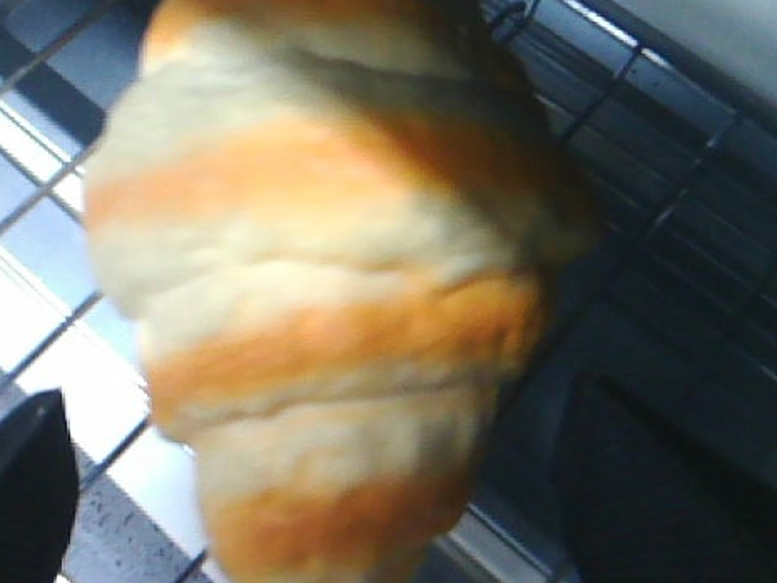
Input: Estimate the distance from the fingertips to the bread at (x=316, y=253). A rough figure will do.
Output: It's 1 in.
